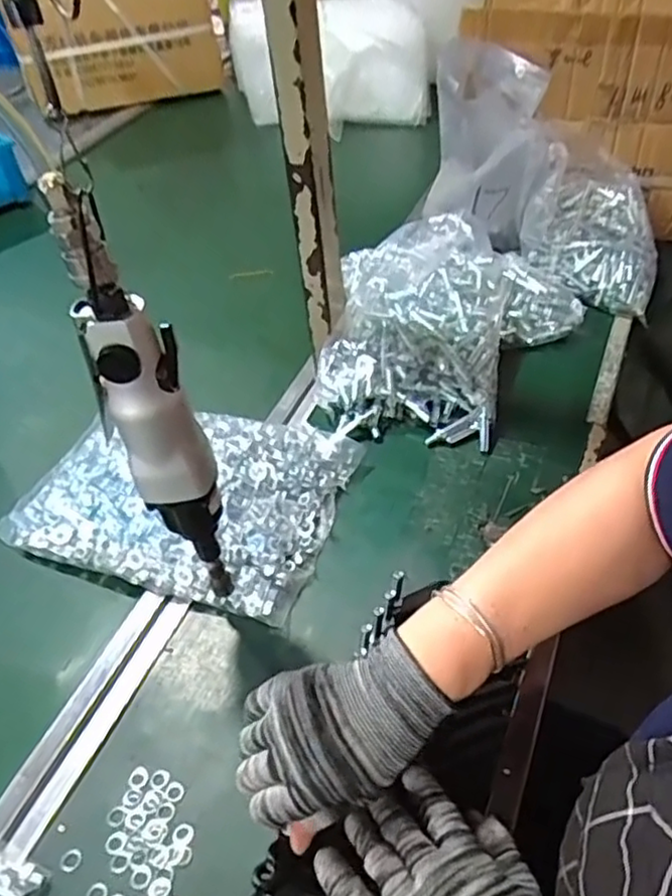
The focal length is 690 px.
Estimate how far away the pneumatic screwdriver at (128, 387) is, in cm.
42.6
